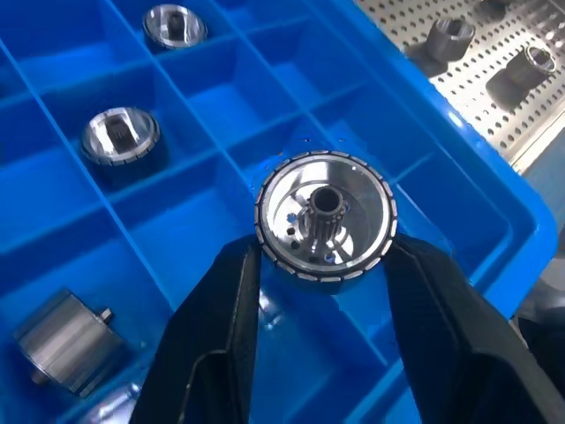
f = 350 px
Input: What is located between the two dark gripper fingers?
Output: A shiny, round metal part with a hollow central post is between the gripper fingers.
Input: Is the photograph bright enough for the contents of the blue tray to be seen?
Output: Yes, the scene is lit well enough for the tray's contents to be seen.
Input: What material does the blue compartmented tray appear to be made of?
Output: The blue tray appears to be made of plastic.
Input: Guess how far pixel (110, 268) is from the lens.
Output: 5.8 inches
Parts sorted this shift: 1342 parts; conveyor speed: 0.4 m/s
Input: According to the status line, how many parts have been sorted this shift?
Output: The status line reports that 1342 parts have been sorted this shift.
